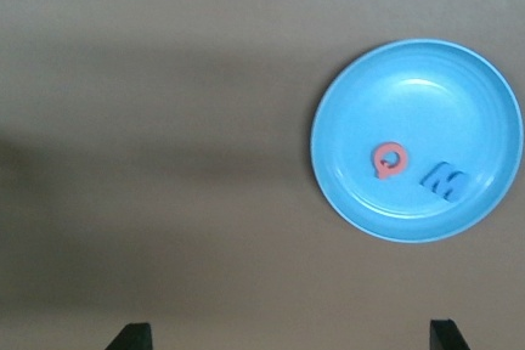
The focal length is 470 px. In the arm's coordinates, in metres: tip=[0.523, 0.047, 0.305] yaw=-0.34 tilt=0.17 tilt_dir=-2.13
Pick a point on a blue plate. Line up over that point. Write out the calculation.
Blue plate: pixel (417, 63)
Going straight down, the gripper lands at: (319, 134)
Gap right in the picture ≈ 0.091 m
Gap up in the picture ≈ 0.063 m
Picture right, in the arm's axes = (cos(yaw), sin(yaw)) = (cos(-0.34), sin(-0.34)) = (0.943, -0.333)
Picture up, in the arm's axes = (-sin(yaw), cos(yaw)) = (0.333, 0.943)
Move = gap right × picture right + gap up × picture up = 0.091 × (0.943, -0.333) + 0.063 × (0.333, 0.943) = (0.107, 0.029) m
New position = tip + move = (0.523, 0.047) + (0.107, 0.029) = (0.630, 0.076) m
Length of the move = √(0.107² + 0.029²) = 0.111 m
Lined up before moving (within 0.02 m)? 0.111 ≥ 0.02, so no
